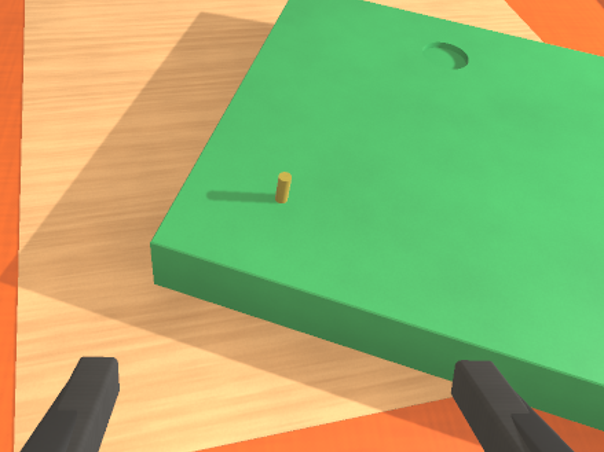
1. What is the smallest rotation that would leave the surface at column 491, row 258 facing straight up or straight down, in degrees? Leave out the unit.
0
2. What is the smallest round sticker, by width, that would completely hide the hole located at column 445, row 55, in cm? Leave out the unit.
2.2
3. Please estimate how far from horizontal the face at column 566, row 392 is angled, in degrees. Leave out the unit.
90
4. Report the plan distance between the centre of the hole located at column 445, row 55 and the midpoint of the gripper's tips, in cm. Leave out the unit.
20.9
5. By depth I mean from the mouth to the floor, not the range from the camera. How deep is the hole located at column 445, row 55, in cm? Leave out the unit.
0.3
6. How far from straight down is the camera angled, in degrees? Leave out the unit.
40
